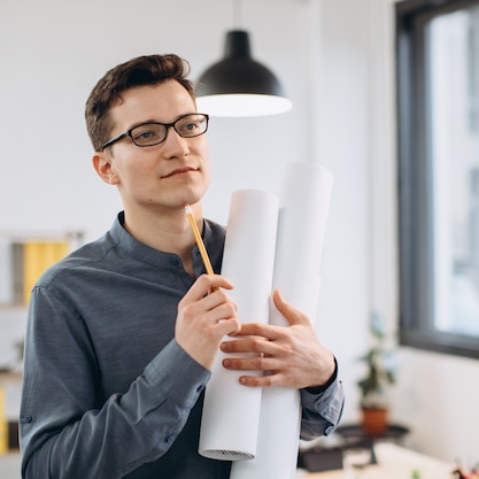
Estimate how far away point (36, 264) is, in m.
3.721
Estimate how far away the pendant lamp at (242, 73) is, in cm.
256.6
